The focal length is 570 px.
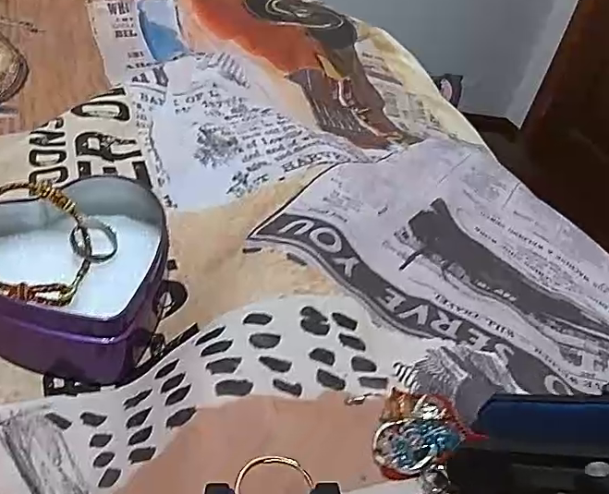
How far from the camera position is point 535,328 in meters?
0.26

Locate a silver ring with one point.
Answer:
(92, 243)

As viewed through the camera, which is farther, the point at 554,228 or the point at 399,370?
the point at 554,228

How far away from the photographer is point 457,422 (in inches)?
7.35

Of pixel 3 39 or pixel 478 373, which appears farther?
pixel 3 39

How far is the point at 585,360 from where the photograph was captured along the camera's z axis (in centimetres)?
24.4

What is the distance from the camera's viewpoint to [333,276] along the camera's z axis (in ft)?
0.80

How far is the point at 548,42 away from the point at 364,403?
7.467ft

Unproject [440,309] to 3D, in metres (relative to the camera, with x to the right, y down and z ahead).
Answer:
(0.061, 0.027, 0.248)

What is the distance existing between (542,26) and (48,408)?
2340 millimetres

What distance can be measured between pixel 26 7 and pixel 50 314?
1.956ft

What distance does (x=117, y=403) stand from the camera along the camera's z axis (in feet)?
0.67

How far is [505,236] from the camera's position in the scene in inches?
14.59

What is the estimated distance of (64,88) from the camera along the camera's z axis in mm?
537

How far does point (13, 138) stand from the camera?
1.336 feet

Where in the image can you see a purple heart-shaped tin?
(54, 319)

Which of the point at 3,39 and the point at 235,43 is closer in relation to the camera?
the point at 3,39

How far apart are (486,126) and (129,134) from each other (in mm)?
2147

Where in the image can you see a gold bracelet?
[17,246]

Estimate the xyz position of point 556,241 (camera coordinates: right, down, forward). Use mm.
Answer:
(182, -10, 384)
